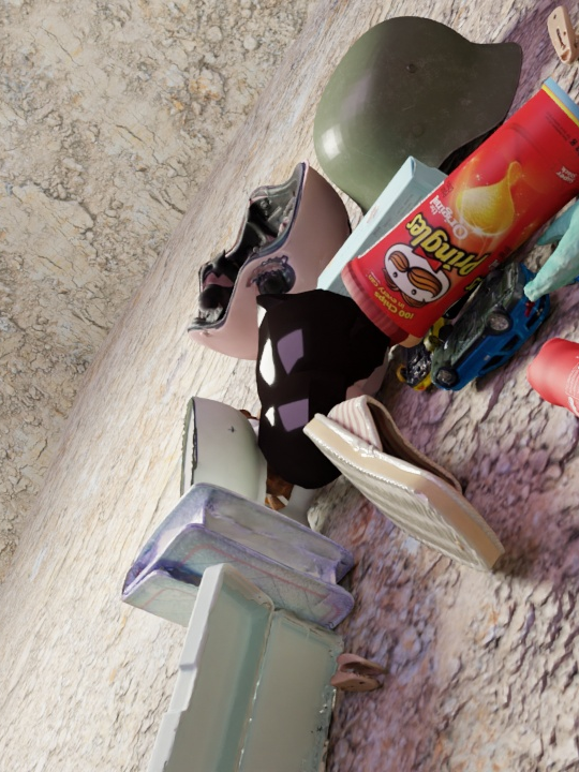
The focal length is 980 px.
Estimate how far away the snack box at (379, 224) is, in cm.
98.6
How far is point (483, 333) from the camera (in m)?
0.720
